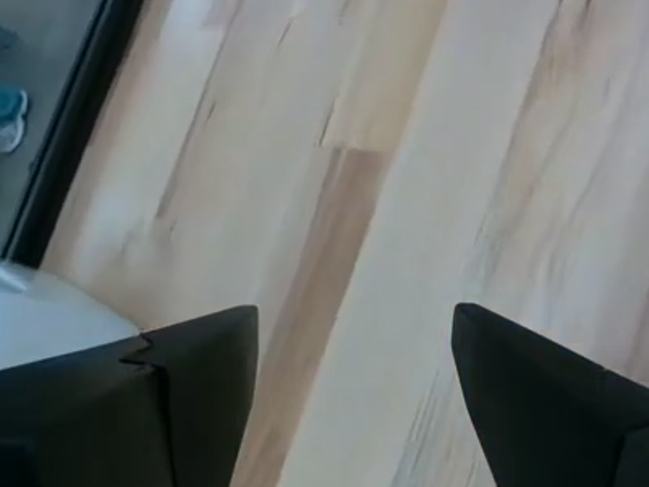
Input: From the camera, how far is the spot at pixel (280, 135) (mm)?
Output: 253
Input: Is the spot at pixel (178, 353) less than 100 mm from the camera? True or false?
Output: True
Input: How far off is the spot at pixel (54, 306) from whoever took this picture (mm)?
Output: 231
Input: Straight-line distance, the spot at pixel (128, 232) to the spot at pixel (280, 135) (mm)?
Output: 110
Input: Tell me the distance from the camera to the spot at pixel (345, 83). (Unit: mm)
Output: 240
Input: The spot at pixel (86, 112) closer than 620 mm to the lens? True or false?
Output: True
